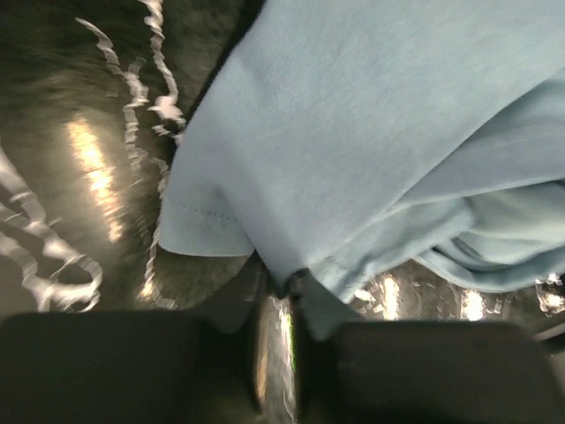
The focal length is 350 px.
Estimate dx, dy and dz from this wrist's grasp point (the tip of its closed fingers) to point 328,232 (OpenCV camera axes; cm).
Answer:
(1.8, -1.3, -2.3)

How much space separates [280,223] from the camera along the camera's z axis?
0.414 ft

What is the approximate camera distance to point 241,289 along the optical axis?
9.8 centimetres

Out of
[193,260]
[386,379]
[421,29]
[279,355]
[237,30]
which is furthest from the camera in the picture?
[279,355]

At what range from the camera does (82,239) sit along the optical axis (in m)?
0.142

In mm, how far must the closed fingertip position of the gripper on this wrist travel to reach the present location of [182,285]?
49

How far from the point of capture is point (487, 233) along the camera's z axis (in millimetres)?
153

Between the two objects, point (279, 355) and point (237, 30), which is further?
point (279, 355)

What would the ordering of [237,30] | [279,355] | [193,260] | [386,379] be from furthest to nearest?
[279,355] → [193,260] → [237,30] → [386,379]

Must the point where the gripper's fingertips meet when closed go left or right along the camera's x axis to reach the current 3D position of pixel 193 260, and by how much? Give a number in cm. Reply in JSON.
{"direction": "left", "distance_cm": 4.0}

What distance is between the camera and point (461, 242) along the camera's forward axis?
172 millimetres

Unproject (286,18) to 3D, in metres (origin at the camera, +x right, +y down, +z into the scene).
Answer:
(0.001, -0.068, 0.117)

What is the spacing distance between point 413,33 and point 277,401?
0.200m

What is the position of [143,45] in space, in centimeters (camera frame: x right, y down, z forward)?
(-5.1, -6.2, 12.5)

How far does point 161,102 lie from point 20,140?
52 mm

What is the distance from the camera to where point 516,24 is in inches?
4.39

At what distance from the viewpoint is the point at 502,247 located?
0.167 m

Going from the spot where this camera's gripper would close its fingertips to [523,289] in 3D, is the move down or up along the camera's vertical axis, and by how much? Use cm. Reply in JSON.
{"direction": "down", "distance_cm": 3.2}

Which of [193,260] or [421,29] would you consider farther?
[193,260]

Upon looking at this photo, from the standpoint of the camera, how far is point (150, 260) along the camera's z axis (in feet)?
0.501

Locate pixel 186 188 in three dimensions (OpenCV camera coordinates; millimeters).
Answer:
(-39, -11, 140)

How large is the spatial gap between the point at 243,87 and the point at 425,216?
0.093 meters

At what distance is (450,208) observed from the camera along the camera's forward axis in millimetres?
145

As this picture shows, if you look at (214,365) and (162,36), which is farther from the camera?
(162,36)

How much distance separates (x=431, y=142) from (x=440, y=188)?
0.054 feet

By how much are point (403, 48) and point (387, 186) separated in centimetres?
4.6

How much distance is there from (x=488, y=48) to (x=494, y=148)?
0.108ft
